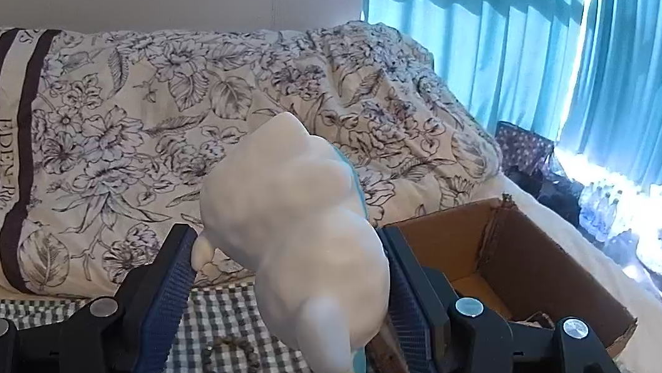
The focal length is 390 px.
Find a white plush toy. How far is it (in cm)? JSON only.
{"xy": [284, 209], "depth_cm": 9.2}
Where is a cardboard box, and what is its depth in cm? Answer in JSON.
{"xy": [488, 249], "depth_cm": 49.5}
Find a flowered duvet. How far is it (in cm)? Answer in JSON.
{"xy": [40, 161], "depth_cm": 65.9}
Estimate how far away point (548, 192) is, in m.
1.656
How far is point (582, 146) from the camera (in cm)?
190.7
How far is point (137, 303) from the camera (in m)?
0.080
